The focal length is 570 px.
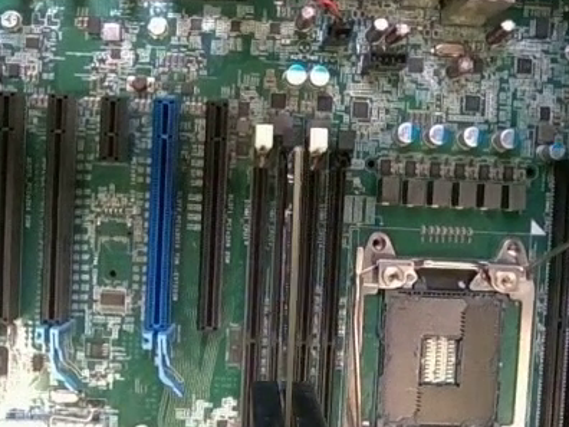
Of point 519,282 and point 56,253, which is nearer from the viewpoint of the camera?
point 56,253

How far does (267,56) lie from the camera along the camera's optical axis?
22.9cm

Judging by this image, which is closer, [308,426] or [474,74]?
[308,426]

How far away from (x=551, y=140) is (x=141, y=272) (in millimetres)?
175

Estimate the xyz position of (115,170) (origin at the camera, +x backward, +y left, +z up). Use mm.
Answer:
(-223, 68, 17)

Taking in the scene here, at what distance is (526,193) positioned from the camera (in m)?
0.240

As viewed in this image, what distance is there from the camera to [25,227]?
0.219 m

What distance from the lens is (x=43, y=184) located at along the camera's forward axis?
0.220 meters

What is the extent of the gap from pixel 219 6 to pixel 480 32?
0.107m

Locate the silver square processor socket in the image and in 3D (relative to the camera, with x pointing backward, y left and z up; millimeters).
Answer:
(440, 357), at (-236, -64, -59)

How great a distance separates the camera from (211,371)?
0.228 meters

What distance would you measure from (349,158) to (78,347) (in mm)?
132

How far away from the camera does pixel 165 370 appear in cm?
21.5

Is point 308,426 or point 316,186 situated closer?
point 308,426

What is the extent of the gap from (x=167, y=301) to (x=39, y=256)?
0.179 ft

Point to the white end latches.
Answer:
(318, 138)

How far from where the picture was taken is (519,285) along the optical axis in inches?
9.30

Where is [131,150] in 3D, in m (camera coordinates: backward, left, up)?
(-0.224, 0.062, 0.025)

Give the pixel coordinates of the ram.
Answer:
(295, 292)

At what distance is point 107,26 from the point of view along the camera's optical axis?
221 millimetres
